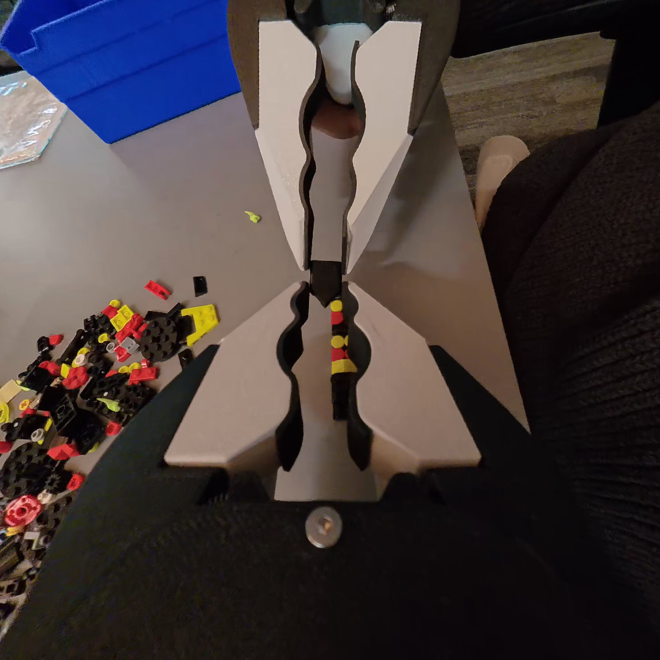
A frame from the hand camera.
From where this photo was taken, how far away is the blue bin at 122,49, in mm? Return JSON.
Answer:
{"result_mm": 274}
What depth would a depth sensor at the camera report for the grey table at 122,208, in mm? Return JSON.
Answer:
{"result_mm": 294}
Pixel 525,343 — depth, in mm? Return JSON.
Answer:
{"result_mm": 164}
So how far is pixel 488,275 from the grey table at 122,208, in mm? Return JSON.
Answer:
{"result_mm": 329}
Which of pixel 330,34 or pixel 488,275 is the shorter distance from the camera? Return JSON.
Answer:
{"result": "pixel 330,34"}
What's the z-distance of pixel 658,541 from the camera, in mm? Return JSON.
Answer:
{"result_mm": 106}
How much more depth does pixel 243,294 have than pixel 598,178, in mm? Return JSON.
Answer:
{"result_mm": 80}
